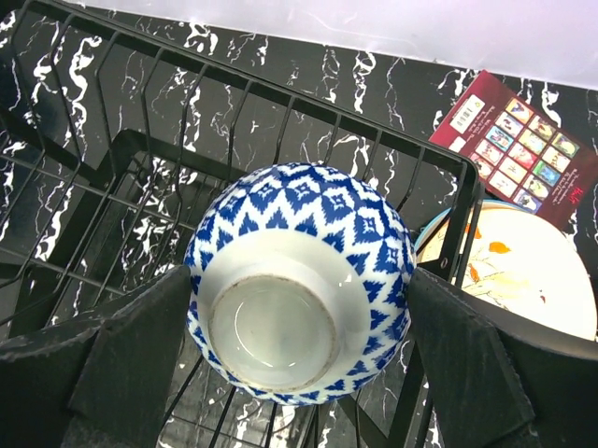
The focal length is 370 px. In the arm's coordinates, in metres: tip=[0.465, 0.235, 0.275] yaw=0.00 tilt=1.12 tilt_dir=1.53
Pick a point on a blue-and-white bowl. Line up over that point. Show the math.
Blue-and-white bowl: pixel (300, 257)
Where the gripper would land: (298, 275)
Offset right in the image ≈ -0.001 m
Offset up in the image ≈ 0.005 m
Image right, in the arm's axes = (cos(yaw), sin(yaw)) = (cos(0.00), sin(0.00)) = (1.000, 0.000)
Image up, in the arm's axes = (-sin(yaw), cos(yaw)) = (0.000, 1.000)
Move = offset right × image right + offset up × image up = -0.001 × (1.000, 0.000) + 0.005 × (0.000, 1.000) = (-0.001, 0.005) m
Goal = tip + move = (0.465, 0.235) + (-0.001, 0.005) = (0.464, 0.240) m
Length of the move = √((-0.001)² + 0.005²) = 0.005 m
Lined up before the move (within 0.02 m)? 0.005 < 0.02, so yes
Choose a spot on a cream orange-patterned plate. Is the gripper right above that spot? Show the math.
Cream orange-patterned plate: pixel (526, 270)
Where the gripper would land: (298, 275)
Offset right in the image ≈ 0.274 m
Offset up in the image ≈ 0.035 m
Image right, in the arm's axes = (cos(yaw), sin(yaw)) = (cos(0.00), sin(0.00)) = (1.000, 0.000)
Image up, in the arm's axes = (-sin(yaw), cos(yaw)) = (0.000, 1.000)
Move = offset right × image right + offset up × image up = 0.274 × (1.000, 0.000) + 0.035 × (0.000, 1.000) = (0.274, 0.035) m
Goal = tip + move = (0.465, 0.235) + (0.274, 0.035) = (0.739, 0.270) m
Length of the move = √(0.274² + 0.035²) = 0.276 m
Lined up (within 0.02 m)? 0.276 ≥ 0.02, so no
